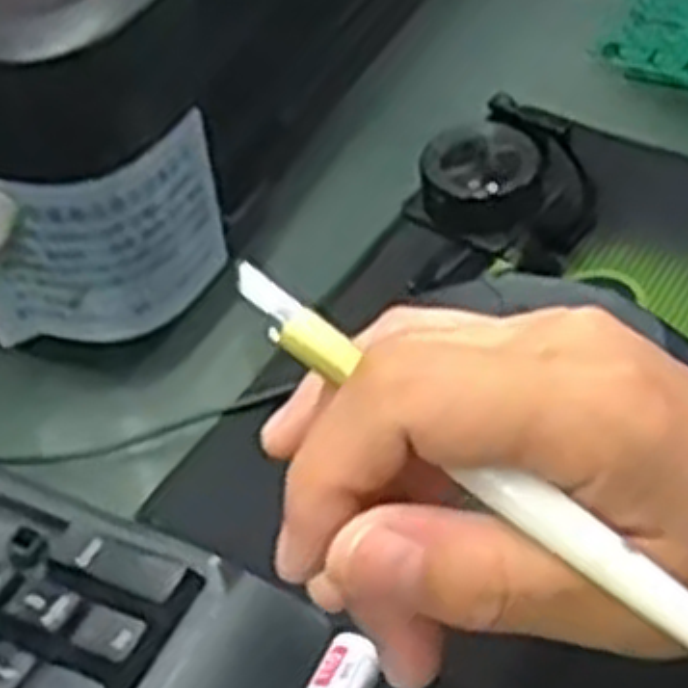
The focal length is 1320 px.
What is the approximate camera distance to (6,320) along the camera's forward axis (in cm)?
42.9

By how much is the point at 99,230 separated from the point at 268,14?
103 mm

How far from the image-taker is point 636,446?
0.237 meters

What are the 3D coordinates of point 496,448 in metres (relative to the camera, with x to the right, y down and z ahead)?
(0.027, 0.019, 0.236)

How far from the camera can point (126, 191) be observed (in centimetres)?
40.2

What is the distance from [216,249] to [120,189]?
55 mm

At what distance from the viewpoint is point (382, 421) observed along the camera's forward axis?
0.769 feet

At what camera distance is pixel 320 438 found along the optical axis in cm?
23.8

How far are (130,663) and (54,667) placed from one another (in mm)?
18

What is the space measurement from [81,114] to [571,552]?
213 millimetres

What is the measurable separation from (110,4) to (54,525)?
5.72 inches

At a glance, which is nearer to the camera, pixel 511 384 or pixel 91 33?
pixel 511 384

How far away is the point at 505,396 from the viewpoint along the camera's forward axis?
0.777ft

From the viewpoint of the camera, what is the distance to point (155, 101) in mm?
406

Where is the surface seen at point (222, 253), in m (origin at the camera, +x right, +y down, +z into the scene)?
(-0.040, -0.030, 0.453)

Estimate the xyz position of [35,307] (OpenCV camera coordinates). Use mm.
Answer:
(-95, -11, 427)

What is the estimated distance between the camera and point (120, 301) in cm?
42.6

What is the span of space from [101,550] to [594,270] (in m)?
0.199

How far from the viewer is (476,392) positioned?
9.31 inches
